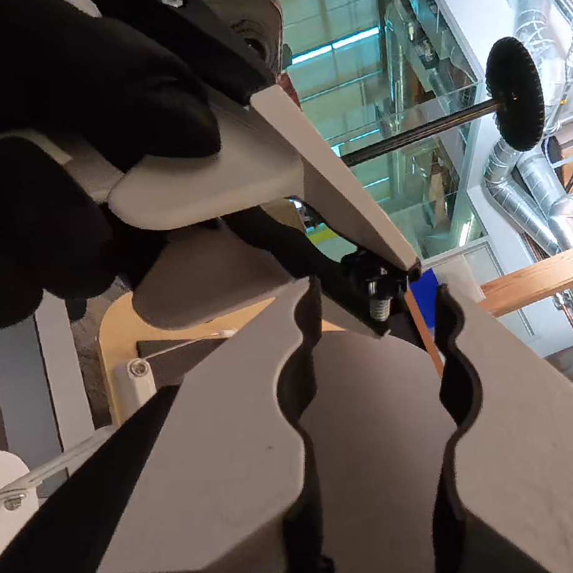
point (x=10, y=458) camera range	472 mm
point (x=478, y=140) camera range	3789 mm
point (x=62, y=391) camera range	600 mm
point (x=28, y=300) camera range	163 mm
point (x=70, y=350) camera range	650 mm
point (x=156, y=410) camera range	92 mm
